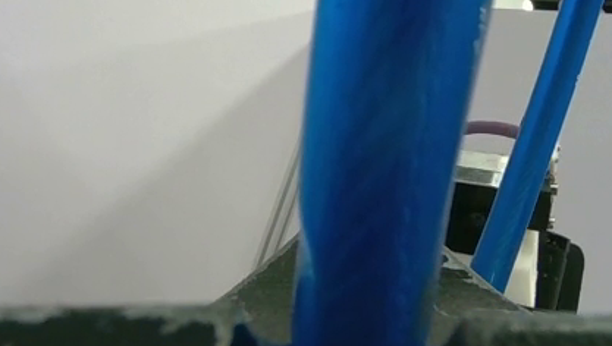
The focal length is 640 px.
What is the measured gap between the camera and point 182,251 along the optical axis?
1048mm

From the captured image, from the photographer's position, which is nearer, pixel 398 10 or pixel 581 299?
pixel 398 10

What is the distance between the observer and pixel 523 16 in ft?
3.41

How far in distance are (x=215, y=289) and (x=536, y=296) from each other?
2.820 feet

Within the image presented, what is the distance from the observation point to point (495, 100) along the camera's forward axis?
3.369 ft

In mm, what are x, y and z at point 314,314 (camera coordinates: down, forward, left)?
(13, 61, -1)

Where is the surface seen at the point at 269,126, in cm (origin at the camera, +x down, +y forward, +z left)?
(-8.4, 114.0, 6.2)

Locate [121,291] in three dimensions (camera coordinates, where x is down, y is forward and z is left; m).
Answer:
(0.169, 0.971, 0.264)

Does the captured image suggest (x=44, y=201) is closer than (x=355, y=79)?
No

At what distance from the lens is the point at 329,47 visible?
0.06 m

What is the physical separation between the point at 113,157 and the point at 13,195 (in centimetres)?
13.9

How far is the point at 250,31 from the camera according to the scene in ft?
3.47

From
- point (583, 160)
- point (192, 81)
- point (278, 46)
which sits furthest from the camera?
point (278, 46)

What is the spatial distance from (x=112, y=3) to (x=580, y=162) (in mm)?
708

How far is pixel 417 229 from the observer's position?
56 millimetres

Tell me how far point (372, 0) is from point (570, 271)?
32.9 centimetres

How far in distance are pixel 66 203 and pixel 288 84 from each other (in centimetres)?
44.3

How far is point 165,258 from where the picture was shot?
3.356 feet

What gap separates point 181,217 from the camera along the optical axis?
3.377ft

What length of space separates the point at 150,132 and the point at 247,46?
225 millimetres

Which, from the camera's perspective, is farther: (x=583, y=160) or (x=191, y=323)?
(x=583, y=160)

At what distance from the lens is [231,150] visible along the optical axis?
1080 mm

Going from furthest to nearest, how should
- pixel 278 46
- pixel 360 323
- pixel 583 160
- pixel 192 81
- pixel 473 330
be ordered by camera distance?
pixel 278 46, pixel 192 81, pixel 583 160, pixel 360 323, pixel 473 330
